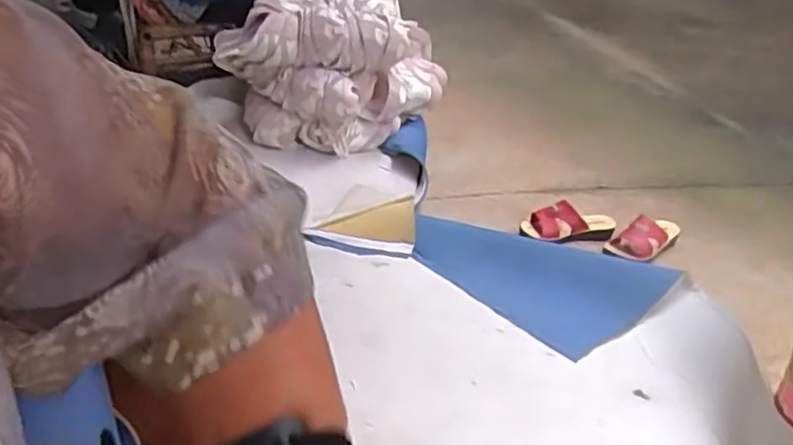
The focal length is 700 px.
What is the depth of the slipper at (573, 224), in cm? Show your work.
Opposite edges: (519, 223), (616, 224)
Actual span parallel to the image plane ≈ 21.8 cm
Span in pixels = √((616 - 519)² + (224 - 223)²) = 97 px
Distance from the camera = focal length × actual span / span in pixels = 700 × 21.8 / 97 = 157.3 cm
